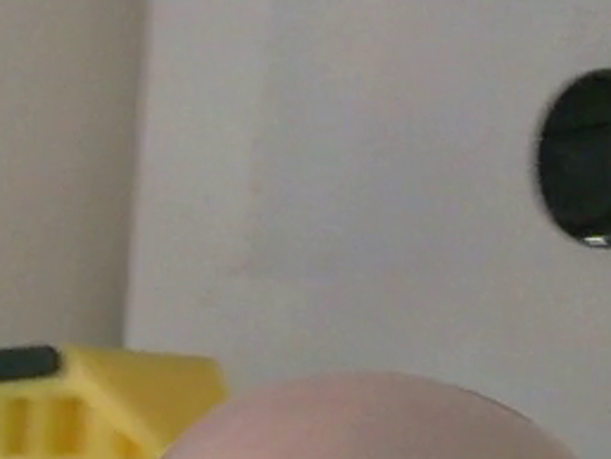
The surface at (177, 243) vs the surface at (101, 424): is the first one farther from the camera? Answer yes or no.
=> Yes
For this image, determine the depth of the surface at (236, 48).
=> 20.2 inches
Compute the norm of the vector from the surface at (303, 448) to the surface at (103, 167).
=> 26.5 inches
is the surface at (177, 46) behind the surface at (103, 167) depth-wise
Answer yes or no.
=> No
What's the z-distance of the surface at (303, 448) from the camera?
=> 3.1 inches
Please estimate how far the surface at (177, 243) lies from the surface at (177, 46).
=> 4.9 inches
